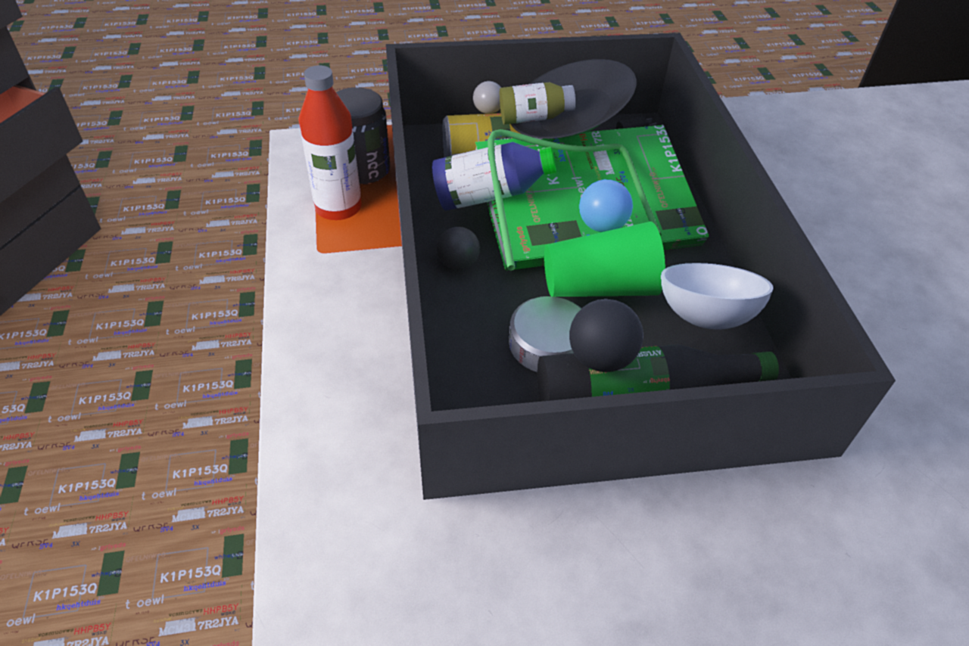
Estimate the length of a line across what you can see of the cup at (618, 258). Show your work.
Physical span: about 12.1 cm
Endpoints: (544, 260), (664, 258)
Span in the image = sqrt((664 - 544)^2 + (260 - 258)^2) = 120 px
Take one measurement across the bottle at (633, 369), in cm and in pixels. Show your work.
Physical span: about 23.6 cm
Endpoints: (538, 378), (775, 357)
Span in the image = sqrt((775 - 538)^2 + (378 - 357)^2) = 238 px
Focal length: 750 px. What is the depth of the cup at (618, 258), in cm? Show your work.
Depth = focal length * physical span / span in the image = 750 * 12.1 / 120 = 75.6 cm
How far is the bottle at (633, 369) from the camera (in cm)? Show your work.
Depth = focal length * physical span / span in the image = 750 * 23.6 / 238 = 74.4 cm
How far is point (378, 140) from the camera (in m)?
0.93
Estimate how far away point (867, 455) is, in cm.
71.7
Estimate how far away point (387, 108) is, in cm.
260.6
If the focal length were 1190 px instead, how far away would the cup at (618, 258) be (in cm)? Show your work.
Depth = focal length * physical span / span in the image = 1190 * 12.1 / 120 = 120.0 cm
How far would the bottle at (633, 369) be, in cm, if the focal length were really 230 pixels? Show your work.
Depth = focal length * physical span / span in the image = 230 * 23.6 / 238 = 22.8 cm
